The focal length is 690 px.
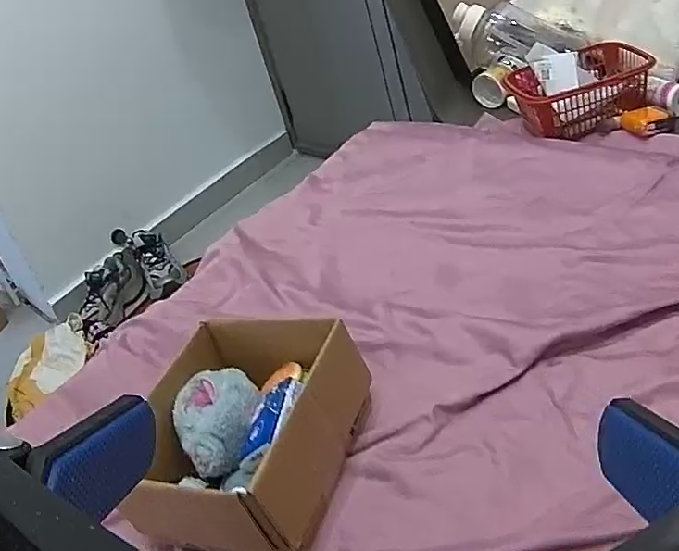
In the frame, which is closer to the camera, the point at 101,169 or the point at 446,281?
the point at 446,281

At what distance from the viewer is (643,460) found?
105 millimetres

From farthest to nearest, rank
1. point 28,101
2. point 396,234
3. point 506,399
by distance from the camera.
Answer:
point 28,101
point 396,234
point 506,399

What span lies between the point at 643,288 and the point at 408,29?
0.622 metres

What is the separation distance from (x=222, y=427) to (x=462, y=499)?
20.1 centimetres

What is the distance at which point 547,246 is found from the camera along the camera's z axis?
0.699 metres

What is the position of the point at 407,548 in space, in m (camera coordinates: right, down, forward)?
(0.047, 0.199, 0.474)

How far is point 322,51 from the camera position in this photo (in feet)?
5.872

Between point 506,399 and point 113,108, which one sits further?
point 113,108

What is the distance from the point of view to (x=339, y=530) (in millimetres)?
503

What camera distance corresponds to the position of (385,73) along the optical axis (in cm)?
168.5

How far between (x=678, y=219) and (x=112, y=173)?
1.409 metres

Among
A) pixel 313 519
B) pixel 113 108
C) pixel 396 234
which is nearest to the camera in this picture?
pixel 313 519

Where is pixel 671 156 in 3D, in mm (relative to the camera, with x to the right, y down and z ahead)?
(404, -143, 767)

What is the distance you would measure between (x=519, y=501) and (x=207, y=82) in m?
1.600

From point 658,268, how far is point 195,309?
1.658ft

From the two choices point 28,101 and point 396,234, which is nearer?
point 396,234

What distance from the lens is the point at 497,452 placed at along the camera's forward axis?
1.694 ft

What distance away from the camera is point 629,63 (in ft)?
3.006

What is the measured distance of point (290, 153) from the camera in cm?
210.6

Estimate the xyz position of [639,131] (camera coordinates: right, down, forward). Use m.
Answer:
(0.395, -0.188, 0.838)

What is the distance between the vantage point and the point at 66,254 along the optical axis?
1.652 metres

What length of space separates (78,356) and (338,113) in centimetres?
99.6
